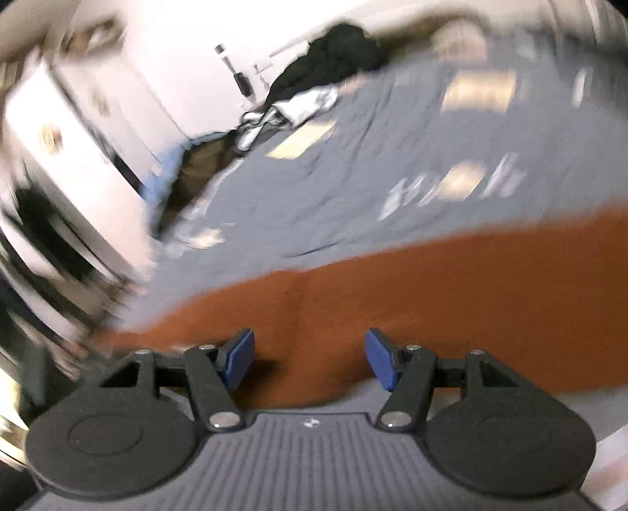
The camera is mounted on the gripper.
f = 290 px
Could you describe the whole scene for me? A black and grey gripper with blue-tipped fingers faces a bed covered in grey bedding with pale patches and lettering. A wide band of rust-brown fabric lies across the bed, and dark clothes are heaped near the white wall. On the left, the view is blurry, with a white door and more dark items.
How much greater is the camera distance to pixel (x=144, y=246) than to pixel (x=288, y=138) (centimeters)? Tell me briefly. Just about 90.8 cm.
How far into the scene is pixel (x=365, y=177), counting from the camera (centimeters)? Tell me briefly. I'd estimate 49.5 cm.
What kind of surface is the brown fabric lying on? A bed with grey bedding
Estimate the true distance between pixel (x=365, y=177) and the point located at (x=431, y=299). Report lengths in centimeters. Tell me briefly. They're about 30.0 cm apart.
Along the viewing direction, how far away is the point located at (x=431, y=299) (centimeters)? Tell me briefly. The point located at (x=431, y=299) sits about 26.1 cm away.
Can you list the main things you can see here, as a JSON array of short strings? ["robot gripper", "bed with grey bedding", "rust-brown fabric", "pile of dark clothes", "pale patches on the bedding", "white wall", "white door"]
